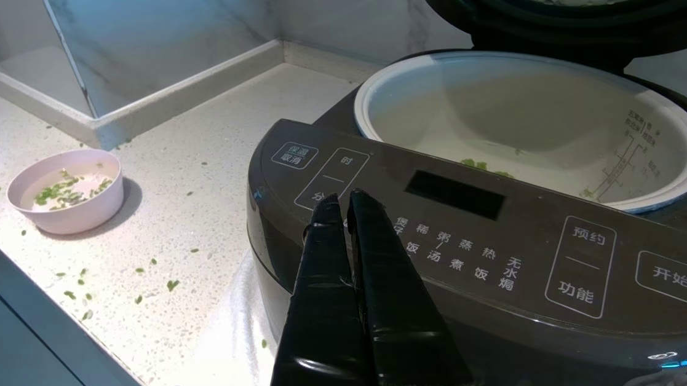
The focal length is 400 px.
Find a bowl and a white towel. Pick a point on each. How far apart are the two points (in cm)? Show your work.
Bowl: at (75, 209), depth ≈ 38.3 cm
White towel: at (223, 377), depth ≈ 29.3 cm
Offset across the image ≈ 21.0 cm
Depth offset = 38.3 - 29.3 = 9.0 cm
Straight-line distance = sqrt(offset across the image^2 + depth offset^2) = sqrt(21.0^2 + 9.0^2) = 22.8 cm
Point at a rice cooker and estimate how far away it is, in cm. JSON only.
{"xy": [529, 157], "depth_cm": 36.6}
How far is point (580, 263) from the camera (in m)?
0.143
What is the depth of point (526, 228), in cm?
15.7
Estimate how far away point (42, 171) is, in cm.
45.4
